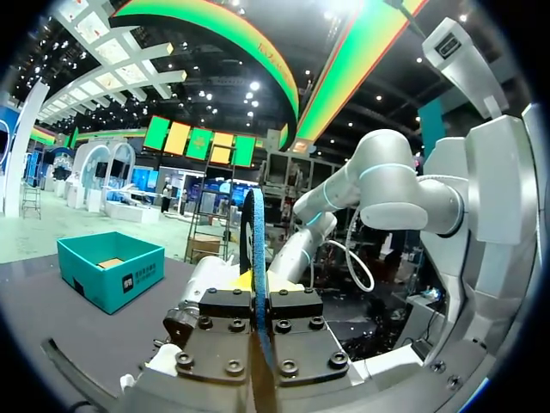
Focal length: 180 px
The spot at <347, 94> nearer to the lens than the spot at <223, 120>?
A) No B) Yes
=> B
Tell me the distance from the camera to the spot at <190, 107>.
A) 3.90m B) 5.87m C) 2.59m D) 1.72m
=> B
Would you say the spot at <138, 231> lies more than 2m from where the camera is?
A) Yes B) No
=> A
